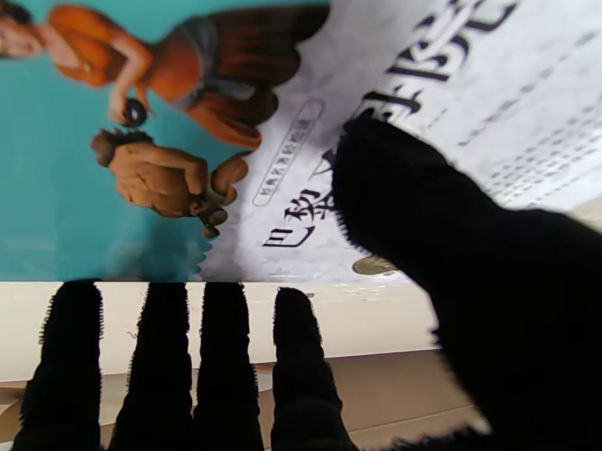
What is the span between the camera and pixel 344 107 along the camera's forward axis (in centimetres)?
7.9

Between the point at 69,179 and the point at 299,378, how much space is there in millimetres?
95

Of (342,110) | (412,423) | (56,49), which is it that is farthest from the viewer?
(412,423)

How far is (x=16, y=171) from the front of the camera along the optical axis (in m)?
0.076

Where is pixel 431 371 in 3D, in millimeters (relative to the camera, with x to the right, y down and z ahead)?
(176, 201, 515)

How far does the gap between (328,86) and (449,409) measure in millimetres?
527

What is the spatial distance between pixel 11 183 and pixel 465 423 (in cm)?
55.9

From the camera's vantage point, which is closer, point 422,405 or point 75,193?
point 75,193

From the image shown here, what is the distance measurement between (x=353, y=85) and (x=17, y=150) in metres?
0.075

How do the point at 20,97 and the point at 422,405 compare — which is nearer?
the point at 20,97

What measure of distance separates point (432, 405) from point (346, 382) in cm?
11.5

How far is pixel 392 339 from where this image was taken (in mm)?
387

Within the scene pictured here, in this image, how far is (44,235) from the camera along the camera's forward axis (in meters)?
0.100

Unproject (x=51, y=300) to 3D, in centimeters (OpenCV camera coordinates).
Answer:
(-9.0, 2.7, 11.5)

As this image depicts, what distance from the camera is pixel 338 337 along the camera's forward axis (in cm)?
33.9

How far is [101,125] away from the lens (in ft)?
0.225

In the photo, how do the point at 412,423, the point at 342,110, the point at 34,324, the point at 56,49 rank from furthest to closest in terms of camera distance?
the point at 412,423, the point at 34,324, the point at 342,110, the point at 56,49

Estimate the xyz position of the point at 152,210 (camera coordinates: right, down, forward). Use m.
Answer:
(-0.043, -0.004, 0.096)

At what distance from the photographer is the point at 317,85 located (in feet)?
0.236

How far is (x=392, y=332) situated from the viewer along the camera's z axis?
0.354 m

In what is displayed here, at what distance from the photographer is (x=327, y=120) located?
81mm

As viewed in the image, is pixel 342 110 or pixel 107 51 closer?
pixel 107 51

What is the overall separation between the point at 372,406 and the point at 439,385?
0.346 feet
